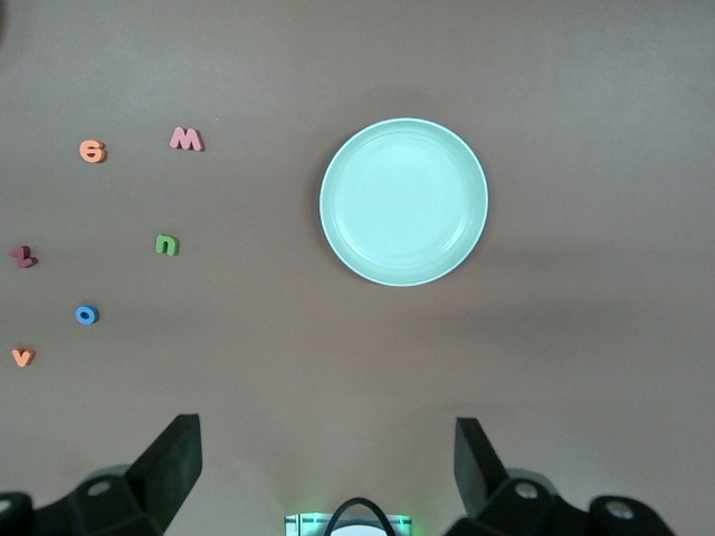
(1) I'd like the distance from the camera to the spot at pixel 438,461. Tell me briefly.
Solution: About 62.8 cm from the camera.
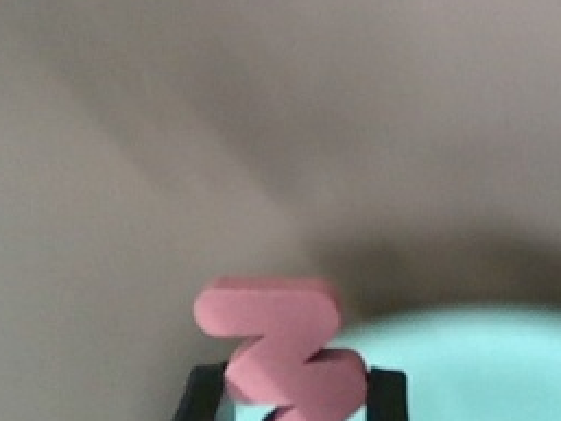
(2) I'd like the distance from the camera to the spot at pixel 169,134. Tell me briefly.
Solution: About 22.9 cm from the camera.
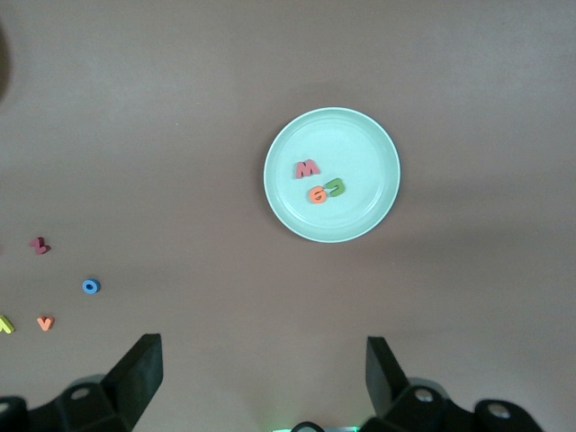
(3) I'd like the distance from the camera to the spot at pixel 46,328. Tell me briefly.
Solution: About 59.9 cm from the camera.
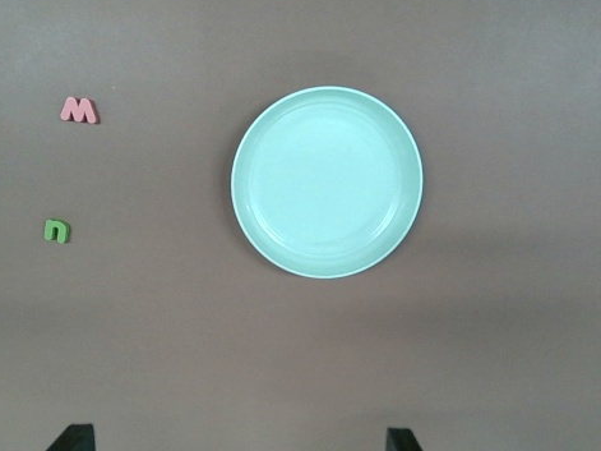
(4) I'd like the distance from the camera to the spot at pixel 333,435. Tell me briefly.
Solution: About 59.9 cm from the camera.
